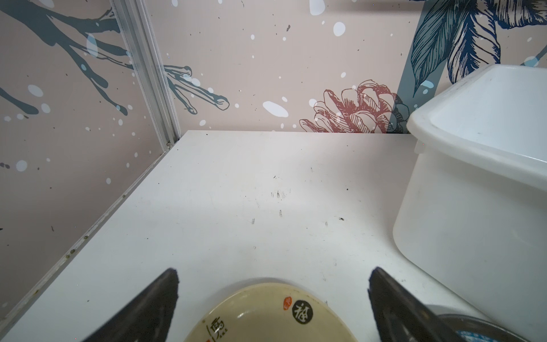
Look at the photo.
Estimate the distance between the camera and the spot at pixel (89, 215). (in cm)
=> 31.0 cm.
From this vantage point, how far off is the spot at pixel (393, 293)? (in cm)
=> 7.7 cm.
Can you tell me which is farther away, the spot at pixel (226, 323) or the spot at pixel (140, 71)?
=> The spot at pixel (140, 71).
Depth reading at the spot at pixel (459, 42)? (in cm)
=> 38.8 cm.
How far back from the lens is the spot at pixel (112, 175)? (in cm)
=> 35.2 cm.
What's the camera's distance to the spot at pixel (193, 30)? (in cm)
=> 39.4 cm.
